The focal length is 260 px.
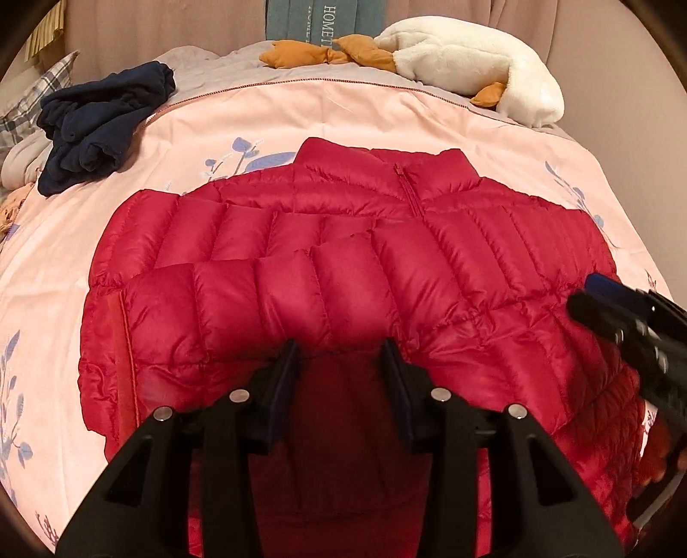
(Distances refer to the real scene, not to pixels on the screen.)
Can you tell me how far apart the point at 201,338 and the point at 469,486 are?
4.61 inches

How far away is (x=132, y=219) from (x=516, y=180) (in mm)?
453

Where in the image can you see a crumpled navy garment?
(99, 125)

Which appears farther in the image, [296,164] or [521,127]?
[521,127]

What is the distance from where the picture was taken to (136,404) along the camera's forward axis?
8.5 centimetres

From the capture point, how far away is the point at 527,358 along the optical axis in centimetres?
10.8

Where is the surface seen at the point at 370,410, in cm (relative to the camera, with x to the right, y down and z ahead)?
(1.2, 5.2, 9.5)

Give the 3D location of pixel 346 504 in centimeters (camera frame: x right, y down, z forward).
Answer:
(0.2, 8.6, 7.4)

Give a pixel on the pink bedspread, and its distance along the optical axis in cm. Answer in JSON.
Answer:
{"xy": [387, 116], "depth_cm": 33.8}

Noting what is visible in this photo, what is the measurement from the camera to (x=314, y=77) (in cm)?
32.0

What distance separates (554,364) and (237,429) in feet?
0.509

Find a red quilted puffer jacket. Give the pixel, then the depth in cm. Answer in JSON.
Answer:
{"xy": [344, 266], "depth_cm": 13.5}

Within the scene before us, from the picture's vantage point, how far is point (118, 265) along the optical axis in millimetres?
114

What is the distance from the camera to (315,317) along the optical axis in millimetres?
122

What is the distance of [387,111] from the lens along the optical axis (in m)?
0.335

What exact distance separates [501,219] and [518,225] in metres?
0.015

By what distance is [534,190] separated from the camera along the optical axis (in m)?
0.308

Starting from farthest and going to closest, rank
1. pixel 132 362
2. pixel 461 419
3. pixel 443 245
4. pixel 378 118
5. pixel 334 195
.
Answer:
pixel 378 118, pixel 334 195, pixel 443 245, pixel 132 362, pixel 461 419

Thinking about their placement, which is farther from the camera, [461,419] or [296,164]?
[296,164]

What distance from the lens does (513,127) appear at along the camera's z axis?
0.371 m
